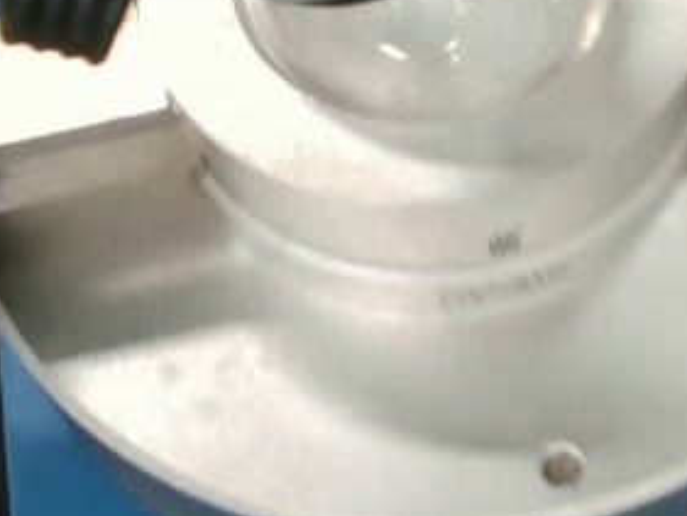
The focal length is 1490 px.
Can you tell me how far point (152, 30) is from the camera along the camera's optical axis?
20.4cm

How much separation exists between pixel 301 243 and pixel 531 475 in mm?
44

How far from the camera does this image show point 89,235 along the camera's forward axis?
0.22 m

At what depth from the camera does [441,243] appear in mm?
195

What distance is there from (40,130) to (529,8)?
0.216ft

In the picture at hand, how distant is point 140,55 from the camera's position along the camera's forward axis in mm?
206

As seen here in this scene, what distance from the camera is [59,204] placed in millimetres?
214

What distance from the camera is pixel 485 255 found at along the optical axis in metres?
0.20

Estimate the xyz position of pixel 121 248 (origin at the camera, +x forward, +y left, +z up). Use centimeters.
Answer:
(21.9, 3.2, 0.1)

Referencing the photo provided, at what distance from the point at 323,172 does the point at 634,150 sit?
0.133ft

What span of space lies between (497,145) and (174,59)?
0.145ft

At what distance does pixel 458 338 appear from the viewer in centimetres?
20.6

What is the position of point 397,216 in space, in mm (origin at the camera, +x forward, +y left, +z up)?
(191, -7, 5)

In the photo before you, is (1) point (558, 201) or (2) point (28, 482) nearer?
(1) point (558, 201)

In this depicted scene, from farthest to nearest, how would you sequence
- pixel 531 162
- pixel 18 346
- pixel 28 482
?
pixel 28 482
pixel 18 346
pixel 531 162

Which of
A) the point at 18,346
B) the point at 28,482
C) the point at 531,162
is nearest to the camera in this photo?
the point at 531,162

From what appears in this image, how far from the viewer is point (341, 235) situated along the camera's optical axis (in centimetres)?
19.8

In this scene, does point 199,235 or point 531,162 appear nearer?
point 531,162

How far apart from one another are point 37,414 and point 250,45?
0.254ft

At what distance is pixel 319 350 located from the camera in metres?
0.21

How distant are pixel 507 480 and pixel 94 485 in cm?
7.4

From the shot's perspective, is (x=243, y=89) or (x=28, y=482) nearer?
(x=243, y=89)

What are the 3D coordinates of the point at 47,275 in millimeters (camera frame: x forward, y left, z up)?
(218, 41, -3)
